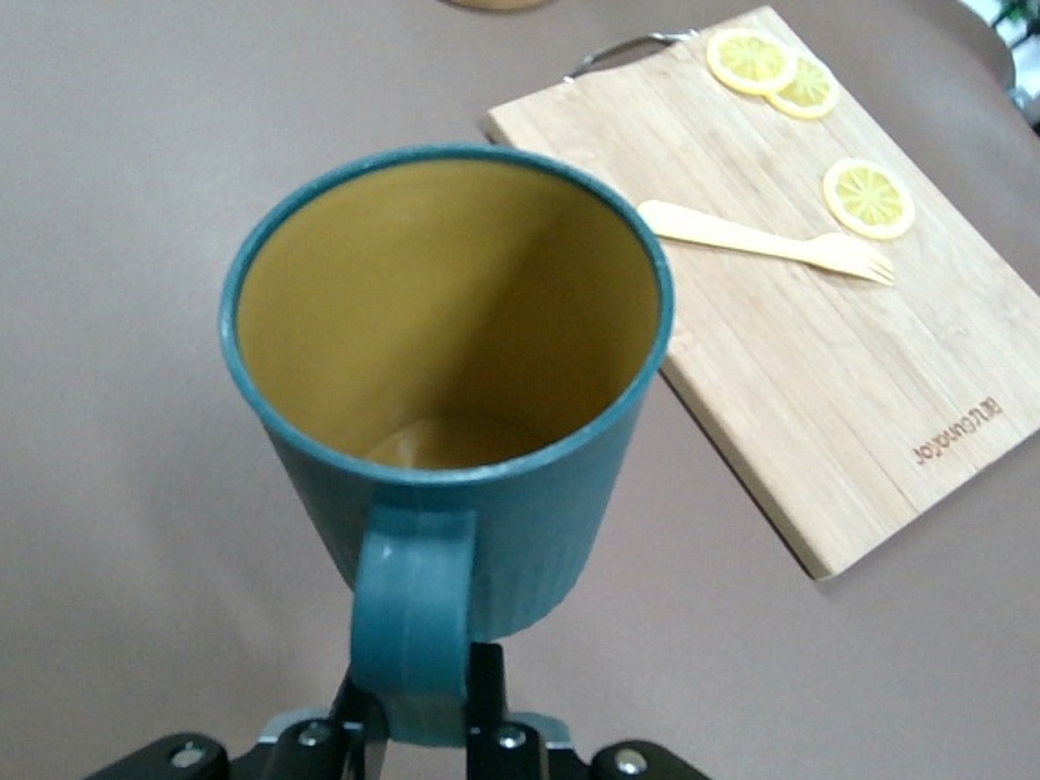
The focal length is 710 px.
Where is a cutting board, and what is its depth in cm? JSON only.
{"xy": [853, 399], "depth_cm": 38.6}
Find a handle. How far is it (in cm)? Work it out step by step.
Pixel: (413, 586)
Edges: (354, 622), (466, 628)
Apparent span = sqrt((466 - 354)^2 + (628 - 622)^2) = 112 px
Actual span ≈ 1.8 cm
Distance = focal length * actual span / apparent span = 710 * 1.8 / 112 = 11.4 cm
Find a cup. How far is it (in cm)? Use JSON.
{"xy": [450, 313], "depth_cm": 18.8}
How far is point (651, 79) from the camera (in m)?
0.453
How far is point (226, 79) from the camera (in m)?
0.431
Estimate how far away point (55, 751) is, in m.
0.292
